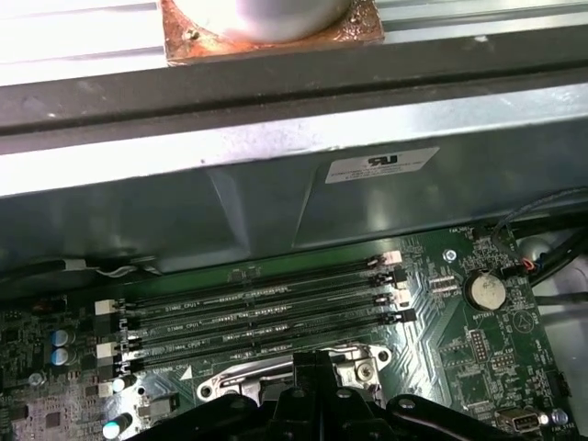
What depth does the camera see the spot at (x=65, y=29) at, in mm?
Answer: 257 millimeters
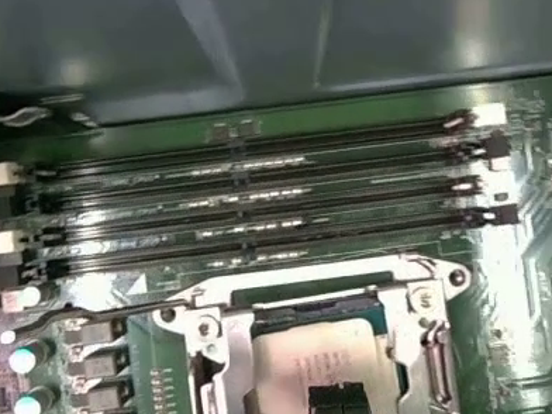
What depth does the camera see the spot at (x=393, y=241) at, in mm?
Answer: 180 millimeters
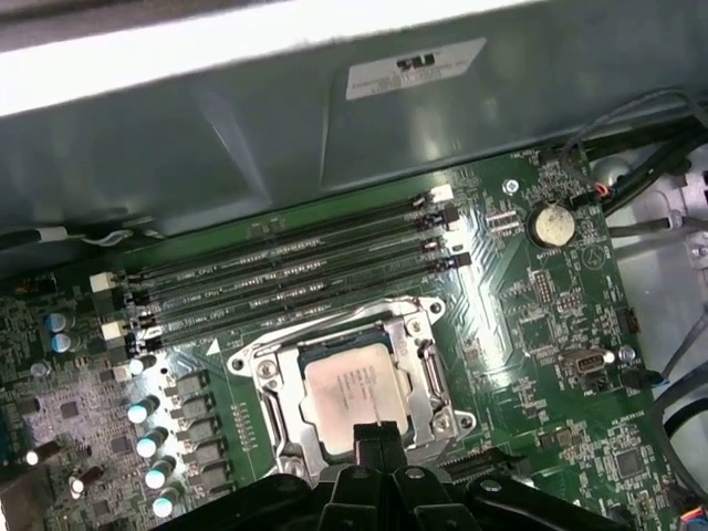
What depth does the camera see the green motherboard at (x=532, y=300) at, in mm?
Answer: 212 millimeters
